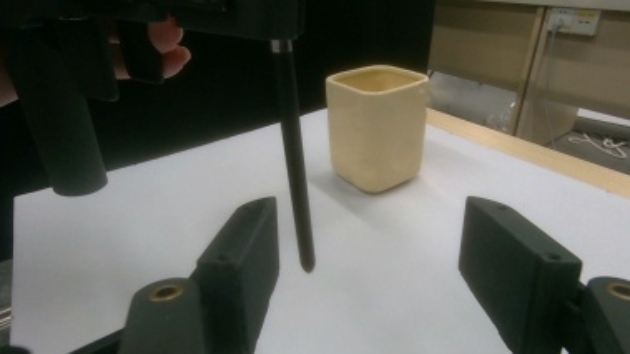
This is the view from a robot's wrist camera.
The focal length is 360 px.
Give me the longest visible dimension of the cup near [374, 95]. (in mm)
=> 137 mm
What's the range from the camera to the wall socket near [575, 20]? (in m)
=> 1.260 m
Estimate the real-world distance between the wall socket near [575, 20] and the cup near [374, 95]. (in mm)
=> 1360 mm
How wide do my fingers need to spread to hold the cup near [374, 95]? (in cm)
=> 9.2 cm
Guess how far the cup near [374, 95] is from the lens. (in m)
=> 0.310 m
